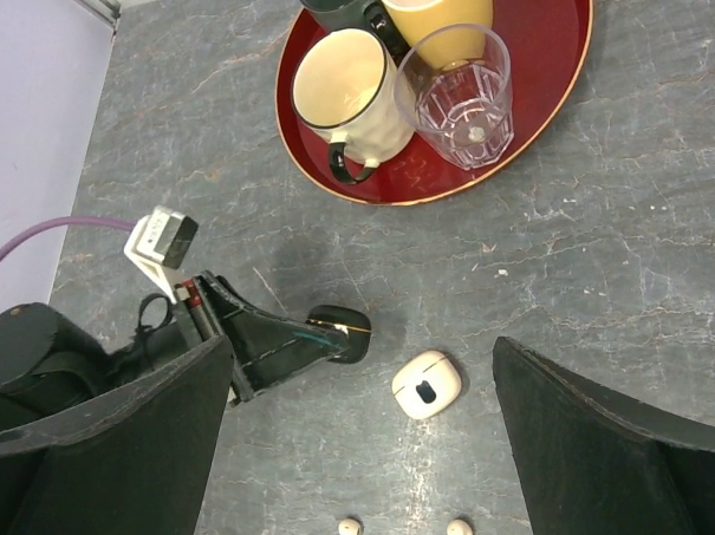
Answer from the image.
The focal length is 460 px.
What's the horizontal offset of the earbud located at <460, 532> from the tool tip in this view (centimeters)? Return JSON. Positive means right.
Answer: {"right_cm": 7.1}
Tell me the distance from the viewpoint to the earbud located at <460, 532>. Use centimeters. Return JSON.
Answer: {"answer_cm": 34.3}
